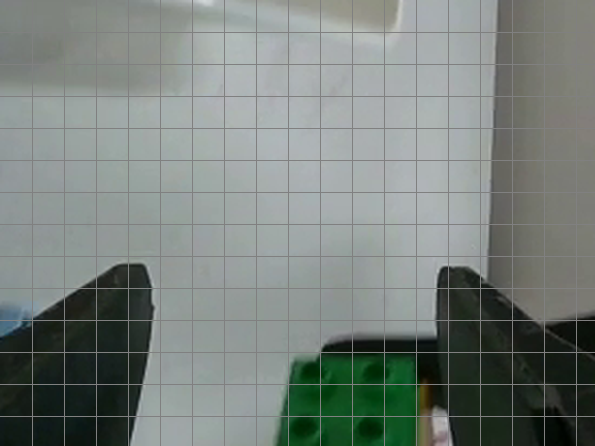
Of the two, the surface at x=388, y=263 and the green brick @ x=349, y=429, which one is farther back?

surface at x=388, y=263

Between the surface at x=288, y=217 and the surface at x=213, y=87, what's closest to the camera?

surface at x=213, y=87

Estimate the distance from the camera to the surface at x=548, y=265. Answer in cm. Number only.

78.6

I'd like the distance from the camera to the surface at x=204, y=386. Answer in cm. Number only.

41.4

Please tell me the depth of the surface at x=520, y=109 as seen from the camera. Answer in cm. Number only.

77.0

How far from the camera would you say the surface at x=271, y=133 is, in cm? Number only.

43.9

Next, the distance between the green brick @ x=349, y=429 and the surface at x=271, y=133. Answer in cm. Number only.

25.8

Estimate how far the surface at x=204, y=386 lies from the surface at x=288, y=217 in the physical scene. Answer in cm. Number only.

10.4

